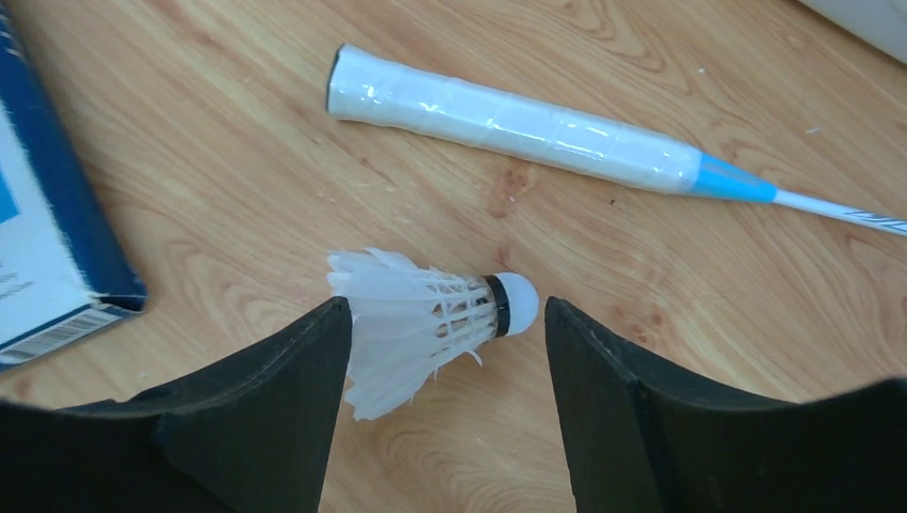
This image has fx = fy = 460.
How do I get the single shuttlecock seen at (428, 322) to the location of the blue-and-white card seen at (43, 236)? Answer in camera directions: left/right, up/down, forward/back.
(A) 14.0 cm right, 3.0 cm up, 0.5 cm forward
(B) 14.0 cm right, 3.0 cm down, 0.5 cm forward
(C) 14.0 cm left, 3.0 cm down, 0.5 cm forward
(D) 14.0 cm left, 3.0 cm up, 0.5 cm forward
(D)
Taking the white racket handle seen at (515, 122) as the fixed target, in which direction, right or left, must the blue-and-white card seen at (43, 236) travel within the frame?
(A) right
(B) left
(A)
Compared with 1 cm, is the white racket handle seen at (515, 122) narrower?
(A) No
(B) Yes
(A)
